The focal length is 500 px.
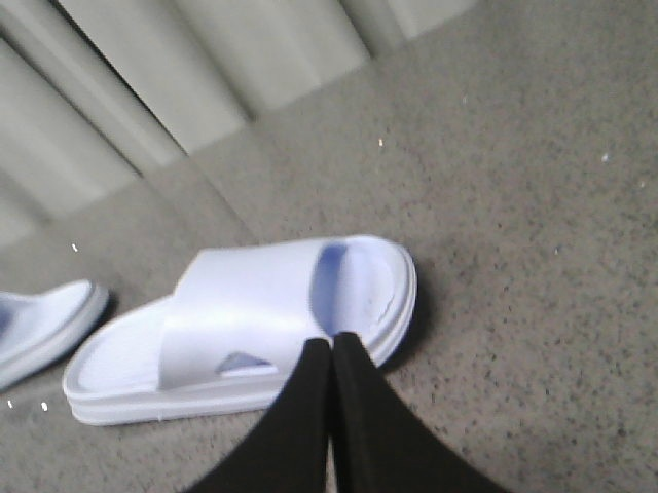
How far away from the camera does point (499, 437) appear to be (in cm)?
19.3

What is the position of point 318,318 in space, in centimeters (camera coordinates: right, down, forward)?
(-0.7, 4.0, 24.1)

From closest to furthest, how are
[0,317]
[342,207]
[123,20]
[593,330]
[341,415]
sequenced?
[341,415], [593,330], [342,207], [0,317], [123,20]

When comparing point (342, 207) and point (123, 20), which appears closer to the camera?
point (342, 207)

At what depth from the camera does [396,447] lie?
70 millimetres

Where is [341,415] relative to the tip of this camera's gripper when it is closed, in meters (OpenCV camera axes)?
(0.001, -0.001, -0.032)

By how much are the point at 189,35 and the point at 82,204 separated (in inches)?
11.68

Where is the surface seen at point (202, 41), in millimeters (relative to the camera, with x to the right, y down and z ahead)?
(-149, -222, 577)

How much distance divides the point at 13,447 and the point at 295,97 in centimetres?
44.3

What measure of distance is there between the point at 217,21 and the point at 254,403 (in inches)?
17.87

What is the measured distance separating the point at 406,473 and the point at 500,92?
1.169 feet

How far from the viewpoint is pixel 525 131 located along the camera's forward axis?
32.3 centimetres

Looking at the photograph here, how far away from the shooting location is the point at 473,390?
0.212 meters

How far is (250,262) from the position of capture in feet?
0.912

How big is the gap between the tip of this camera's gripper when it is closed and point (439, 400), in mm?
116

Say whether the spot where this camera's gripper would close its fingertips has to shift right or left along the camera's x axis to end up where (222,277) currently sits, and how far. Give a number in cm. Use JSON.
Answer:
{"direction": "left", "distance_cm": 6.0}

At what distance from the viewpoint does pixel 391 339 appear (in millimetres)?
227

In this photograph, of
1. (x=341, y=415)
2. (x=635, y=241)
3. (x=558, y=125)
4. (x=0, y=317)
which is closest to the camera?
(x=341, y=415)

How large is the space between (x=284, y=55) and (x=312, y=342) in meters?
0.530

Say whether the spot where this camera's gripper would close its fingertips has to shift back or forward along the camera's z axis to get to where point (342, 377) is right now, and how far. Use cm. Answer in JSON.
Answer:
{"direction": "back", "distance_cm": 2.5}

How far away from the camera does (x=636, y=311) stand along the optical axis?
0.202m

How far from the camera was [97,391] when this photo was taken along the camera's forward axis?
12.04 inches

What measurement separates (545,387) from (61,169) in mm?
669

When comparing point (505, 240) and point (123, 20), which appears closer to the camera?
point (505, 240)

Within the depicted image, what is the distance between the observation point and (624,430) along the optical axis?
0.569 feet

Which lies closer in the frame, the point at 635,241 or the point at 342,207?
the point at 635,241

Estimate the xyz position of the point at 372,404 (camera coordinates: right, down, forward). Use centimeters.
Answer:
(0.6, 2.8, 8.3)
